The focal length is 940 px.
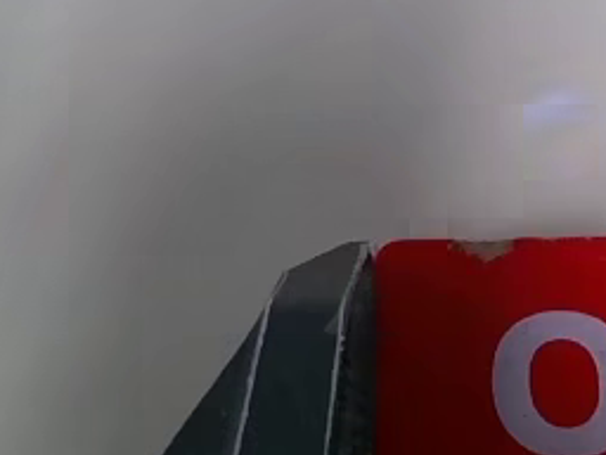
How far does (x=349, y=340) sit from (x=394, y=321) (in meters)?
0.02

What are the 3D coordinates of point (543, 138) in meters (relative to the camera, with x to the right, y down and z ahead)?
(0.032, -0.012, 0.121)

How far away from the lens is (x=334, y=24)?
0.13 meters

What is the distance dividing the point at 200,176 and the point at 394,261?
3.6cm

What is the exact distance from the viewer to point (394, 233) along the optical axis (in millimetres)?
119

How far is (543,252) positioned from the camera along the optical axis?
0.10 m

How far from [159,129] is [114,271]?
2.1 cm

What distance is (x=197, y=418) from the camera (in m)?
0.07

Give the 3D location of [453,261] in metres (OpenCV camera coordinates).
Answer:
(0.016, 0.004, 0.097)

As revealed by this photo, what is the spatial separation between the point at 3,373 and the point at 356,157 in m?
0.05

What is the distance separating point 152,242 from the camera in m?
0.12

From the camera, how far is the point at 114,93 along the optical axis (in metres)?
0.13

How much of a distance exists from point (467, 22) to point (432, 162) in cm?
2.2

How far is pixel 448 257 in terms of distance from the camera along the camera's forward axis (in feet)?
0.32

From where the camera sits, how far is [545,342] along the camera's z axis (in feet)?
0.30

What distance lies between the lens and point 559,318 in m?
0.09

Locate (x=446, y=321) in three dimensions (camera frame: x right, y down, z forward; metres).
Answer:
(0.015, 0.010, 0.095)
